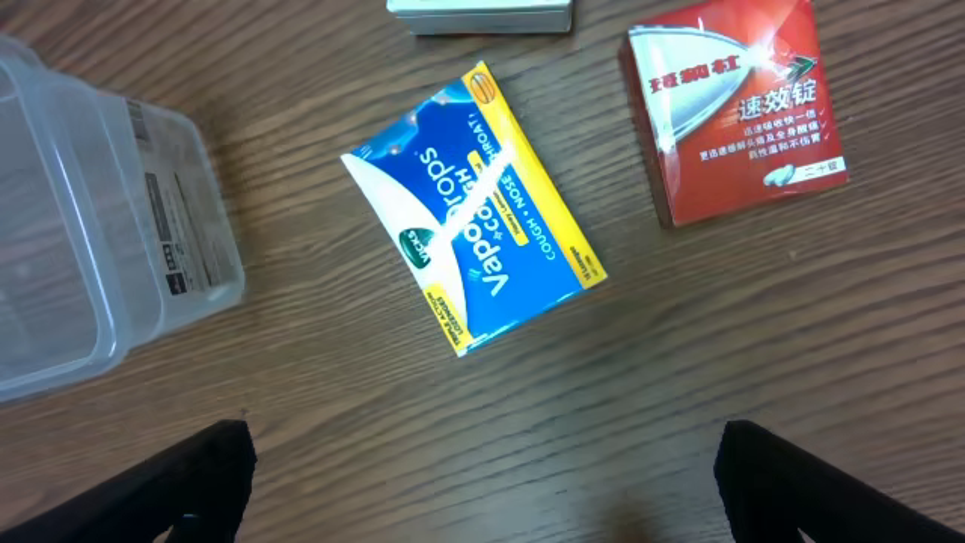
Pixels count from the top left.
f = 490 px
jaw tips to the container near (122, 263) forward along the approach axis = 4.1 in
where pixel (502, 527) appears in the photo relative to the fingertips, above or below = Below
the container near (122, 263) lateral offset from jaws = Left 5.6 in
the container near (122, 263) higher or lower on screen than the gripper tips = Higher
